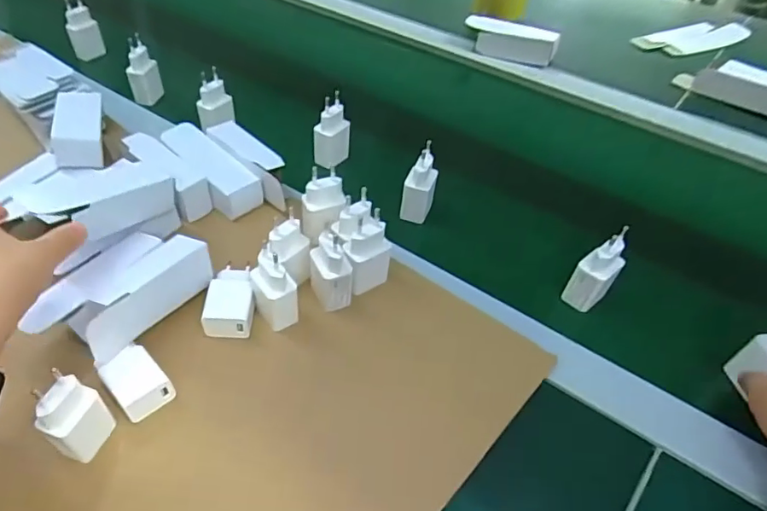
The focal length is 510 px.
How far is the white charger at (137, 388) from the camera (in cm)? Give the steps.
Endpoints: (117, 354), (157, 410)
True size ≈ 5.4 cm
Apparent size = √((157 - 117)² + (410 - 354)²) = 69 px
Distance = focal length · true size / apparent size = 510 · 5.4 / 69 = 39.9 cm
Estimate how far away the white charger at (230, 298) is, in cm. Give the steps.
Endpoints: (227, 265), (227, 338)
True size ≈ 6.5 cm
Apparent size = 338 - 265 = 73 px
Distance = focal length · true size / apparent size = 510 · 6.5 / 73 = 45.4 cm
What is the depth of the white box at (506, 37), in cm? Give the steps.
Endpoints: (464, 23), (559, 44)
True size ≈ 14.4 cm
Apparent size = √((559 - 464)² + (44 - 23)²) = 97 px
Distance = focal length · true size / apparent size = 510 · 14.4 / 97 = 75.7 cm
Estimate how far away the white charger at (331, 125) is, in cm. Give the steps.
Endpoints: (335, 90), (332, 169)
True size ≈ 9.3 cm
Apparent size = √((335 - 332)² + (169 - 90)²) = 79 px
Distance = focal length · true size / apparent size = 510 · 9.3 / 79 = 60.0 cm
